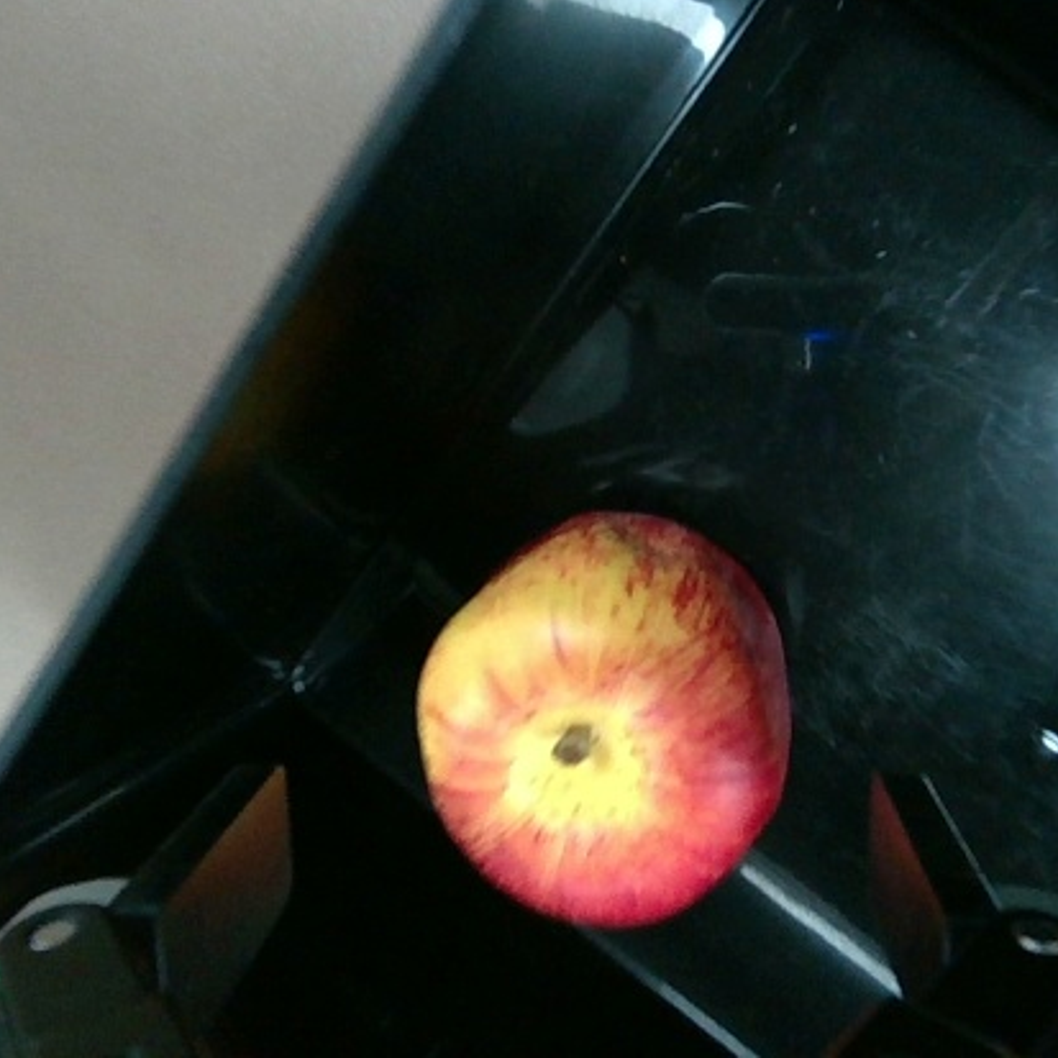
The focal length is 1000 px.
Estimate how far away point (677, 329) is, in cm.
22.3
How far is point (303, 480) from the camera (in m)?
0.176
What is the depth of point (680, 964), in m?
0.245
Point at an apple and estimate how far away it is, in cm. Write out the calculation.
Position in the image: (600, 700)
Edge pixels: (481, 589), (744, 851)
Apparent size = sqrt((744 - 481)^2 + (851 - 589)^2) = 371 px
Real size: about 6.5 cm
Depth = focal length * real size / apparent size = 1000 * 6.5 / 371 = 17.5 cm
